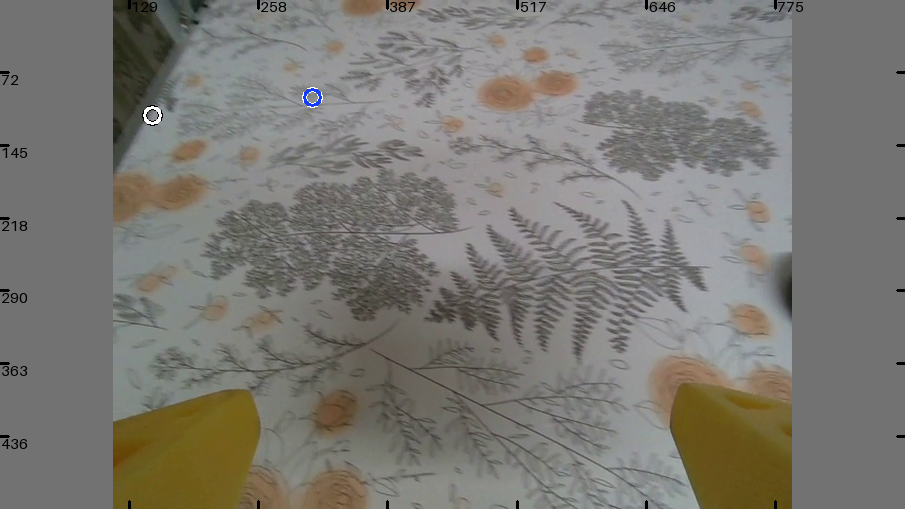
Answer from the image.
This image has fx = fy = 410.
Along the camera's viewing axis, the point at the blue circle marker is 32.2 cm out.
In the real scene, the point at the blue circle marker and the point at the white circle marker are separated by 12.4 cm, point to point.
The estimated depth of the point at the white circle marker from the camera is 31.7 cm.
